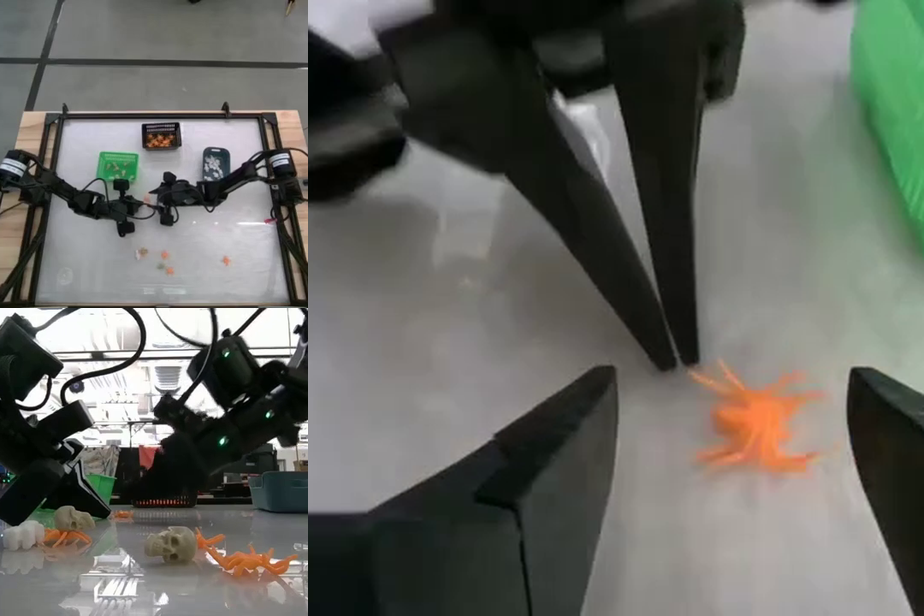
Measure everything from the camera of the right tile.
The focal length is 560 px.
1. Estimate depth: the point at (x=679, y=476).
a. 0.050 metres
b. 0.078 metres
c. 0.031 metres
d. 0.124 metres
d
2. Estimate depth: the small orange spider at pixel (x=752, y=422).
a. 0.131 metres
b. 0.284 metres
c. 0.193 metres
a
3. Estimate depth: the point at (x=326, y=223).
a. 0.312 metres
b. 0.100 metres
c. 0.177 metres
c
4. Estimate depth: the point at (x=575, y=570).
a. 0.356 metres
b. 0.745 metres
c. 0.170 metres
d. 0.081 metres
d
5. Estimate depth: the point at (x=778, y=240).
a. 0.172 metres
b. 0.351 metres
a
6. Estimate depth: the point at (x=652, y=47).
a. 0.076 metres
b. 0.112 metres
b
